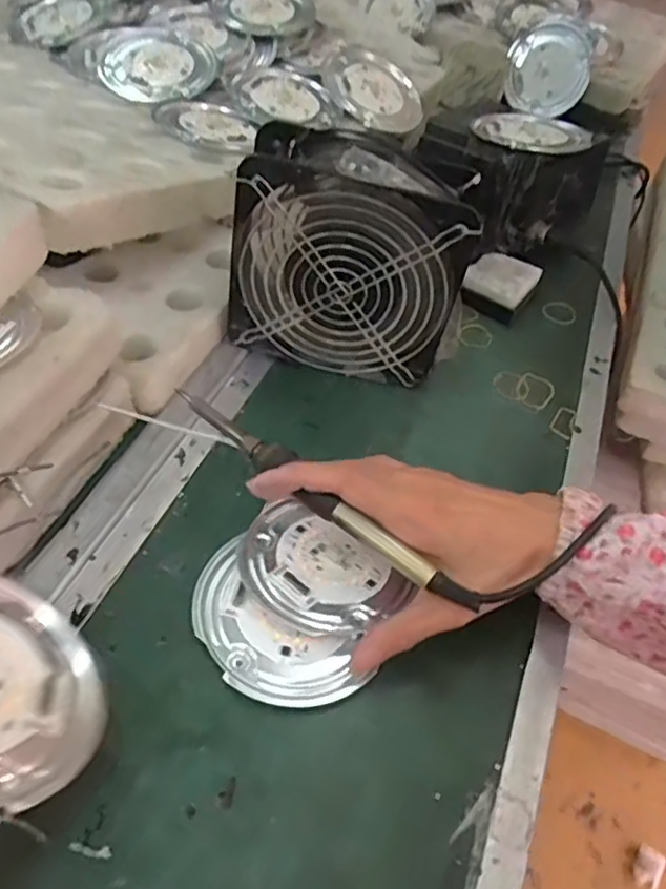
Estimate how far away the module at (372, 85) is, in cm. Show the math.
Endpoints: (332, 59), (418, 126)
True size ≈ 10.9 cm
Size in pixels = √((418 − 332)² + (126 − 59)²) = 109 px
Focal length ≈ 680 px
Depth = focal length × true size / size in pixels = 680 × 10.9 / 109 = 68.0 cm
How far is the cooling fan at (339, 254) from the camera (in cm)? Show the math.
Endpoints: (239, 167), (478, 243)
True size ≈ 17.0 cm
Size in pixels = √((478 − 239)² + (243 − 167)²) = 251 px
Depth = focal length × true size / size in pixels = 680 × 17.0 / 251 = 46.1 cm
